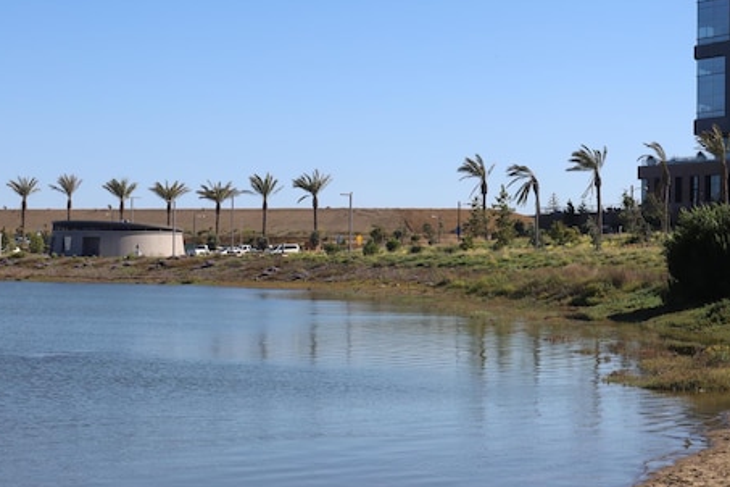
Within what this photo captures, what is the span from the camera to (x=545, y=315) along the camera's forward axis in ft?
189

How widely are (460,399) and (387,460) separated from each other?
26.9 feet

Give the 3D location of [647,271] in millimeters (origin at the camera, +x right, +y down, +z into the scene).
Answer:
(13565, 1361, 63428)

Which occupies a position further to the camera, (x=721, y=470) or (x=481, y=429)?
(x=481, y=429)

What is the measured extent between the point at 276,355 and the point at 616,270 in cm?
2989

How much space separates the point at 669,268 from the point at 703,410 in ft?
89.8

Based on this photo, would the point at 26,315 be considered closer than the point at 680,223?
No

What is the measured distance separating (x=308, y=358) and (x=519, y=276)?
129 feet

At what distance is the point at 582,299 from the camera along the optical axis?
202 feet

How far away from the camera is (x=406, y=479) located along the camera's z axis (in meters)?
17.7

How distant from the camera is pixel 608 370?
32.8 metres

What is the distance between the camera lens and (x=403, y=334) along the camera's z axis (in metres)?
47.9

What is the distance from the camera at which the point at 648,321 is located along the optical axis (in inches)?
1947

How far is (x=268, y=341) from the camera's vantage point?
4607 cm

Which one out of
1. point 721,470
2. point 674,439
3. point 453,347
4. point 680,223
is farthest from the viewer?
point 680,223

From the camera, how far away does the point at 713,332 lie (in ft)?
140

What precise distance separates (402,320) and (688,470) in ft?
130

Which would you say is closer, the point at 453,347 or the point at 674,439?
the point at 674,439

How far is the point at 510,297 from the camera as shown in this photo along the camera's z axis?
70.7 m

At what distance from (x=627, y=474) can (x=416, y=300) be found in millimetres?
58250

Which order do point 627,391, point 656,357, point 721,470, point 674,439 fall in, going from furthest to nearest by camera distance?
point 656,357 > point 627,391 > point 674,439 > point 721,470

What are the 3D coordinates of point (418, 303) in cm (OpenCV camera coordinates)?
(290, 329, 7221)

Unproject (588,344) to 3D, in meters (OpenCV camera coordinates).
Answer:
(7.03, 3.16, 41.46)
